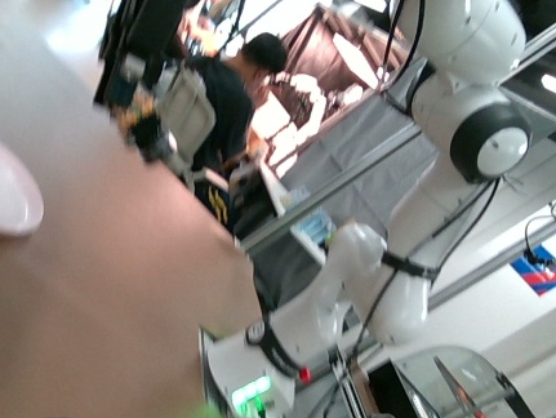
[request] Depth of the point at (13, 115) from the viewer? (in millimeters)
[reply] Around 906 millimeters
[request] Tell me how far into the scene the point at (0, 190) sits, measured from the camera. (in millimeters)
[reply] Around 714 millimeters
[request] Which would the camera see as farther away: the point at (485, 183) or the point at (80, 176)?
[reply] The point at (80, 176)
